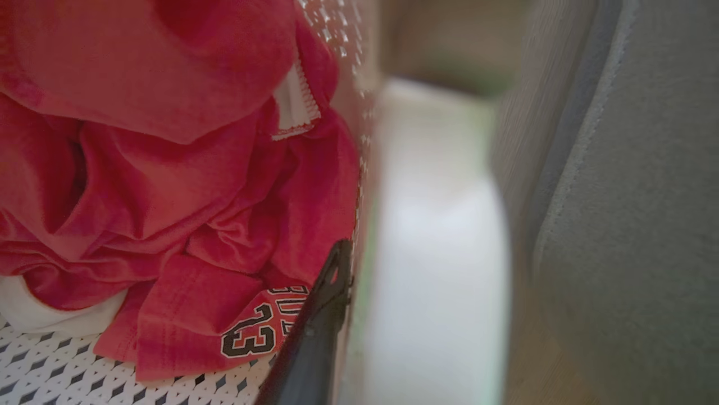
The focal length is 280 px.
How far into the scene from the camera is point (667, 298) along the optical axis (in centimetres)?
11.5

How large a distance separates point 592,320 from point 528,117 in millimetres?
209

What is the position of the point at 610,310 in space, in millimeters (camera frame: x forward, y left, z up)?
(139, -130, -56)

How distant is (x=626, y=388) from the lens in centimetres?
12.5

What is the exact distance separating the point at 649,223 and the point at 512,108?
0.186 metres

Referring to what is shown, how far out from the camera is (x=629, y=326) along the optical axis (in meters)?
0.129

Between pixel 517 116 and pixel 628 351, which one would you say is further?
pixel 517 116

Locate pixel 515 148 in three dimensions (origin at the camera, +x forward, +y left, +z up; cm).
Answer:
(29.3, -16.6, 5.7)

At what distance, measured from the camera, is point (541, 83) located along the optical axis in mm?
274

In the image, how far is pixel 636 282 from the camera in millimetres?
129

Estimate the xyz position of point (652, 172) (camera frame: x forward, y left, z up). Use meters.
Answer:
(0.133, -0.146, 0.015)

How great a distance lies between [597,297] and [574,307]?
0.017 metres

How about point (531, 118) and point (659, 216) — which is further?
point (531, 118)

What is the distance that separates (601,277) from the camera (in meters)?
0.147

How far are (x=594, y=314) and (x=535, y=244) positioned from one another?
7.1cm

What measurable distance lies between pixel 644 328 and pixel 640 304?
11 millimetres

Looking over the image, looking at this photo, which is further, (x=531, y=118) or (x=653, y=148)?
(x=531, y=118)

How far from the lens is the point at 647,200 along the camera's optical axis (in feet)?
0.432

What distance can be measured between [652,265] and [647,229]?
0.017 m

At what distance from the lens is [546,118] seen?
11.11 inches

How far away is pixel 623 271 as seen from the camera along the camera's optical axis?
5.38 inches
